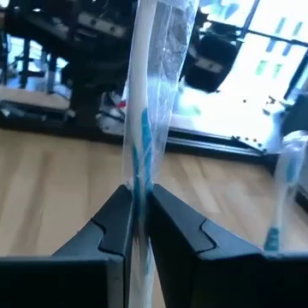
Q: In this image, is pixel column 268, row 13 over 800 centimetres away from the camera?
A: no
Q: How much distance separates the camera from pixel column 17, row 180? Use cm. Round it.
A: about 34 centimetres
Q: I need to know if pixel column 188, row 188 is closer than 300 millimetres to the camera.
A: no
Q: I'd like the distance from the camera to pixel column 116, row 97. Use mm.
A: about 462 millimetres
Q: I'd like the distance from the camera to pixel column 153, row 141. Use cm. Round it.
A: about 10 centimetres
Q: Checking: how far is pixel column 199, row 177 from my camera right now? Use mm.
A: about 472 millimetres
